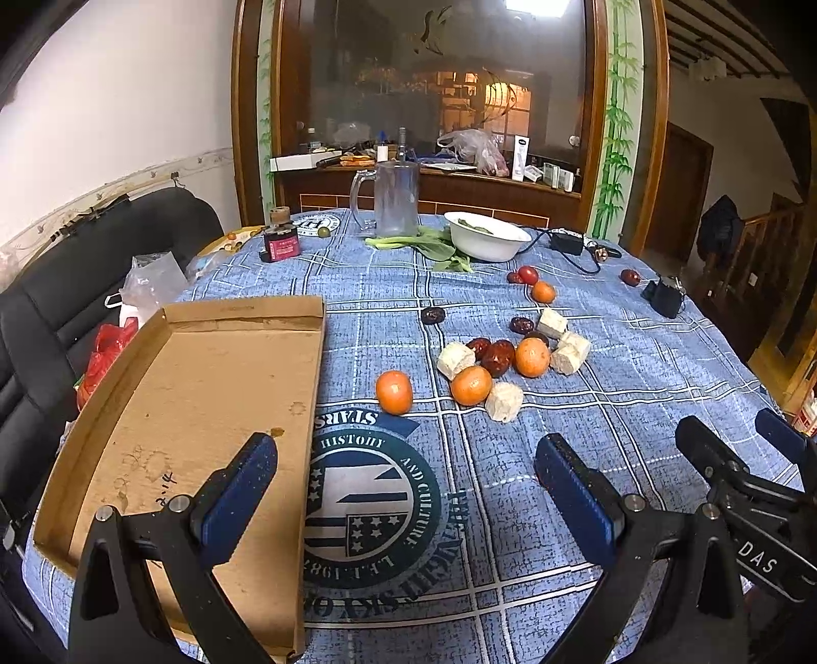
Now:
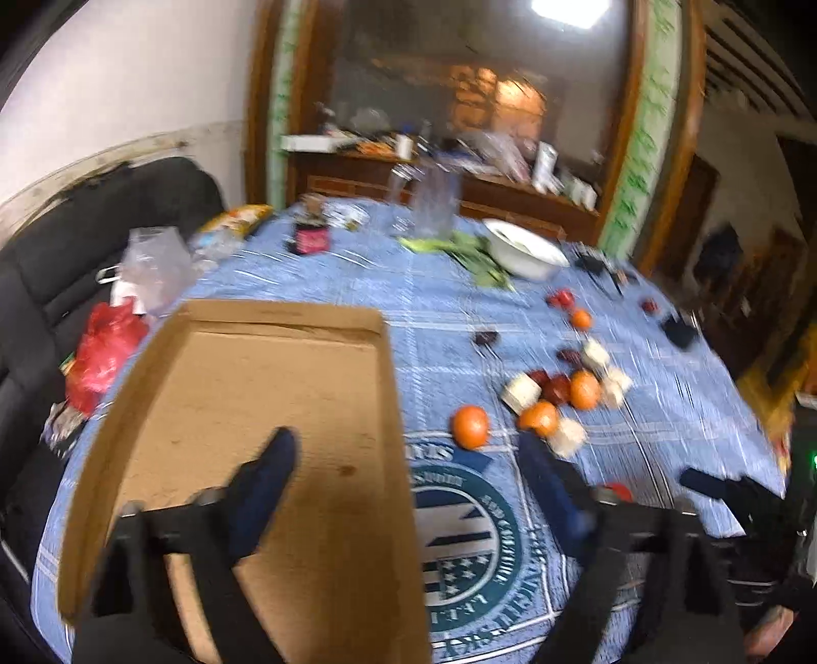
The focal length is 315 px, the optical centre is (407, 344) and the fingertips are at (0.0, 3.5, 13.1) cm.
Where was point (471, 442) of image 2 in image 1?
[392, 406]
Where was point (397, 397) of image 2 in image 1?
[333, 371]
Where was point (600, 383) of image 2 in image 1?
[553, 348]
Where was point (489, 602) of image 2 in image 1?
[396, 565]
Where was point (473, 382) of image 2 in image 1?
[410, 355]
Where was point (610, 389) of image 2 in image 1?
[562, 352]
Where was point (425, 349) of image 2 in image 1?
[369, 330]
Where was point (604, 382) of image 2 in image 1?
[558, 346]
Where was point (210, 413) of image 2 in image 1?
[174, 395]
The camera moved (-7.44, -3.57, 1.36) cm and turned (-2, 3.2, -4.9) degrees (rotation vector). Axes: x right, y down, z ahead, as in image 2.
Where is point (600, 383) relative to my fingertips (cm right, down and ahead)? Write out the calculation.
Match in image 1: (553, 348)
Lens distortion: too large to triangulate
Depth by eye ~ 29.2 cm
Right of the camera ~ 21.0 cm
Down from the camera ~ 4.2 cm
From the fingertips = (right, down, depth) - fingertips = (21.0, 4.2, 29.2) - (0.0, 3.5, 13.1) = (21.0, 0.7, 16.1) cm
Between the fingers? no
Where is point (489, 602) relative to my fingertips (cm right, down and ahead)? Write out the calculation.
Match in image 1: (396, 565)
Lens distortion: too large to triangulate
Depth by eye ~ 13.7 cm
Right of the camera ~ 5.0 cm
Down from the camera ~ 15.6 cm
From the fingertips = (right, down, depth) - fingertips = (5.0, 15.6, 13.7) - (0.0, 3.5, 13.1) = (5.0, 12.1, 0.6) cm
Between the fingers? no
